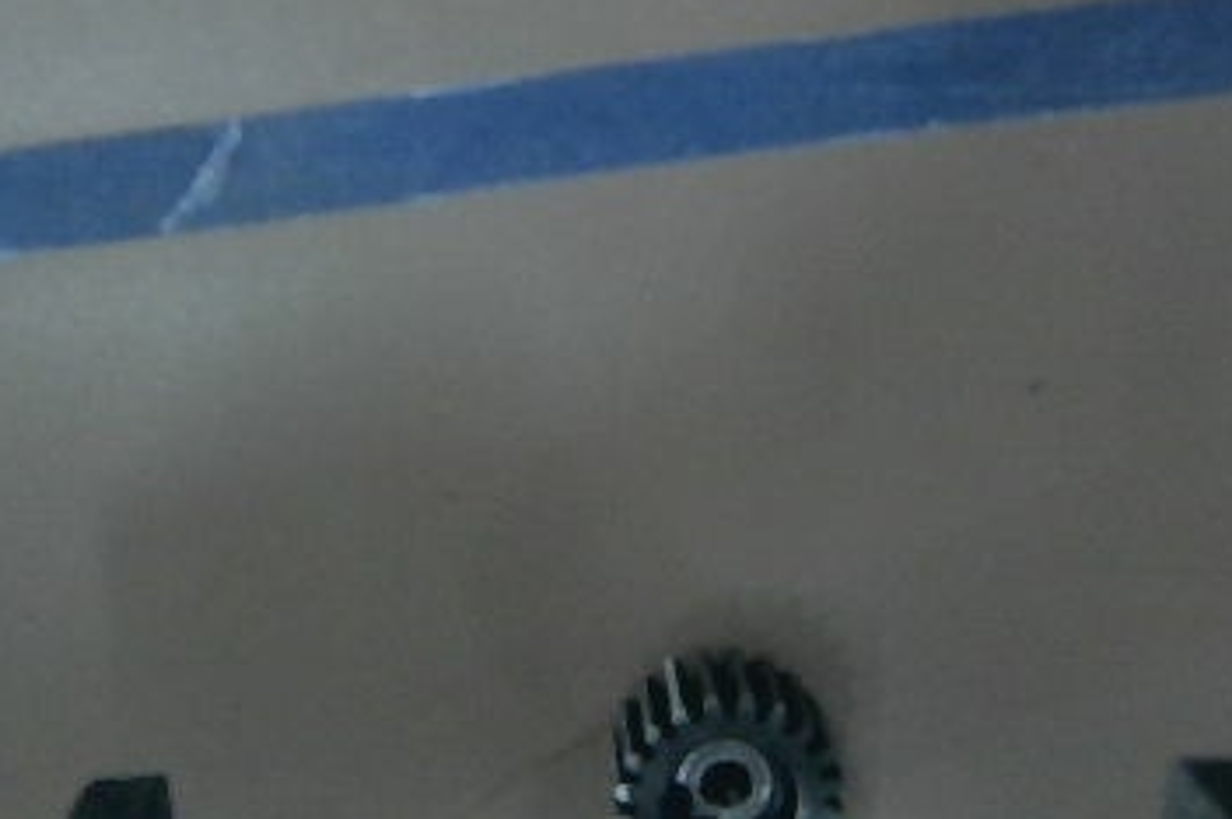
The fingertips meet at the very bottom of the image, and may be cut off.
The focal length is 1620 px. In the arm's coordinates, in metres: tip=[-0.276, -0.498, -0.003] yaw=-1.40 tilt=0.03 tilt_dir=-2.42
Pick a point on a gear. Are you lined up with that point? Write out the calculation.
Gear: at (726, 775)
Spot straight below the gripper: (657, 805)
Offset right in the image ≈ 0.007 m
Offset up in the image ≈ 0.003 m
Image right, in the arm's axes = (cos(yaw), sin(yaw)) = (cos(-1.40), sin(-1.40)) = (0.170, -0.985)
Image up, in the arm's axes = (-sin(yaw), cos(yaw)) = (0.985, 0.170)
Move = offset right · image right + offset up · image up = 0.007 · (0.170, -0.985) + 0.003 · (0.985, 0.170) = (0.004, -0.006) m
Goal = tip + move = (-0.276, -0.498) + (0.004, -0.006) = (-0.272, -0.504) m
Length of the move = √(0.004² + (-0.006)²) = 0.007 m
Lined up (within 0.02 m)? 0.007 < 0.02, so yes
